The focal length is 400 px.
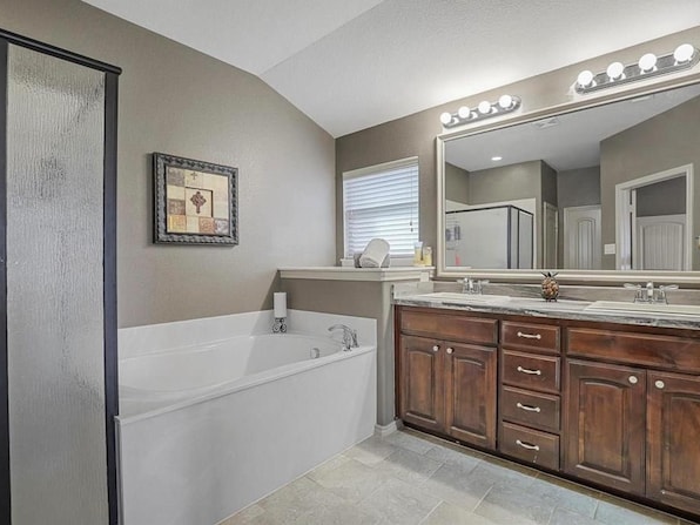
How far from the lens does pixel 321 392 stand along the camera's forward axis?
7.62 feet

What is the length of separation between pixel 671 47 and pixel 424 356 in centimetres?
225

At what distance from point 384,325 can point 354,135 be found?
6.34ft

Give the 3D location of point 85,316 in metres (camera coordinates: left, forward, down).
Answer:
(0.98, 1.48, 0.20)

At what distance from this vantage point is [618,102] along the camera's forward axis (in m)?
2.36

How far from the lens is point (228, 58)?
9.63 feet

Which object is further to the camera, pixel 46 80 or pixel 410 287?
pixel 410 287

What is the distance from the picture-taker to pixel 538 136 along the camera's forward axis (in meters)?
2.68

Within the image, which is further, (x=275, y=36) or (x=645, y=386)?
(x=275, y=36)

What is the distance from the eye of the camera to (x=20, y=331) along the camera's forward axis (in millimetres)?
1342

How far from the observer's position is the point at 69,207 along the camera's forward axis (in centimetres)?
143

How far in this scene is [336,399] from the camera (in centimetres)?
242

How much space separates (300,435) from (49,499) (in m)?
1.11

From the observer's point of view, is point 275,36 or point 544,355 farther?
point 275,36

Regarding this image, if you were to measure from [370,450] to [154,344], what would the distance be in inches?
61.3

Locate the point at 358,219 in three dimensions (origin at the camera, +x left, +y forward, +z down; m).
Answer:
(-0.08, 3.84, -0.42)

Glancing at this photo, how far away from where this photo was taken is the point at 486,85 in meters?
2.85

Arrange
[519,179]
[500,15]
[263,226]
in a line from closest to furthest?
1. [500,15]
2. [519,179]
3. [263,226]

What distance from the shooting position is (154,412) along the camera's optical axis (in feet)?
5.36

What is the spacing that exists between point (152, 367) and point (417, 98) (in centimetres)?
271

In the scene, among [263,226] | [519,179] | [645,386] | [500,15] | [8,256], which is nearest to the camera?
[8,256]

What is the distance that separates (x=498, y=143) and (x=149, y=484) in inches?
112

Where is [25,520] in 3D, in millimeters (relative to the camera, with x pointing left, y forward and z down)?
(1109, 1369, 882)
